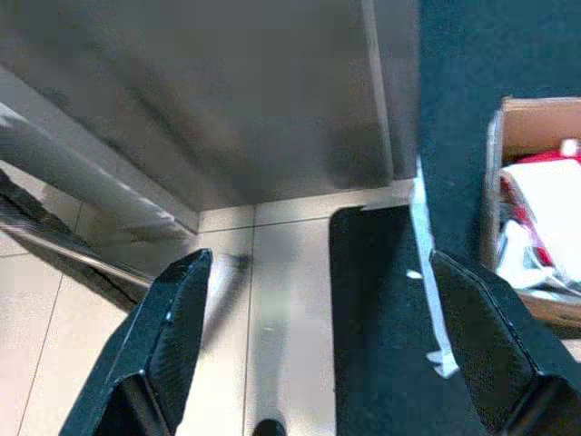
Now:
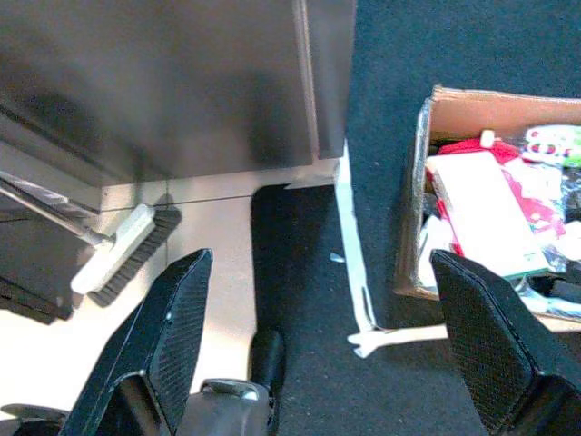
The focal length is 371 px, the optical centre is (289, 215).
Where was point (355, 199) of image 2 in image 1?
[431, 217]
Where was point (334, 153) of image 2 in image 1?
[409, 175]
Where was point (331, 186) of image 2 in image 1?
[407, 207]
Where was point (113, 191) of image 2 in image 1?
[208, 215]
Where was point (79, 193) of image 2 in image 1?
[182, 215]
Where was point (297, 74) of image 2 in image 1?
[367, 90]
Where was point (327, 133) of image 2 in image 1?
[399, 151]
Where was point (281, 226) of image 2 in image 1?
[358, 244]
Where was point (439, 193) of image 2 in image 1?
[518, 200]
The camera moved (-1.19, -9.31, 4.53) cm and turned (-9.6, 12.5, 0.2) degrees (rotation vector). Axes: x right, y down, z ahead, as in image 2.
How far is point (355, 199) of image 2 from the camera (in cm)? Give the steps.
In image 1: (431, 217)
Lens distortion: small
With the camera's turn undone = (431, 217) rotated by (9.6, -12.5, -0.2) degrees = (345, 155)
Disparity in y = 155 - 199 = -44 px
Pixels from centre = 155 - 215 = -60 px
Depth = (focal length · move down - pixels from centre · move ahead) / disparity = (371 · (-9.31) - (-60) · 4.53) / (-44) = (-3454.01 - (-271.8)) / (-44) = -3182.21 / (-44) = 72.3 cm
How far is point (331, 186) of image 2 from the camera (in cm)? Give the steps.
In image 1: (407, 207)
Lens distortion: small
With the camera's turn undone = (407, 207) rotated by (9.6, -12.5, -0.2) degrees = (323, 145)
Disparity in y = 145 - 186 = -41 px
Pixels from centre = 145 - 215 = -70 px
Depth = (focal length · move down - pixels from centre · move ahead) / disparity = (371 · (-9.31) - (-70) · 4.53) / (-41) = (-3454.01 - (-317.1)) / (-41) = -3136.91 / (-41) = 76.5 cm
